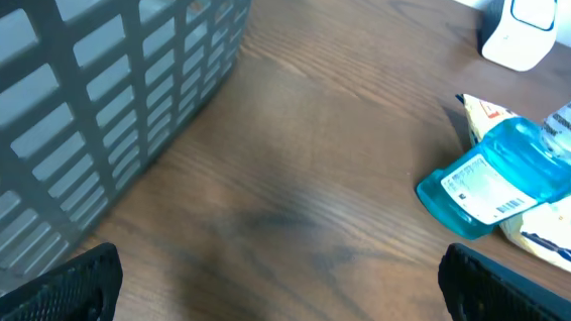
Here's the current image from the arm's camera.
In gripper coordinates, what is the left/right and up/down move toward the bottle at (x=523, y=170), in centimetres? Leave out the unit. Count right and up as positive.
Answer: (19.2, -5.7)
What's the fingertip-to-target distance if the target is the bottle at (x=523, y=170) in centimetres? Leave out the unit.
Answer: 25.1
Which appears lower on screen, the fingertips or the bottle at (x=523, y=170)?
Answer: the fingertips
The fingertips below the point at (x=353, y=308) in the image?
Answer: no
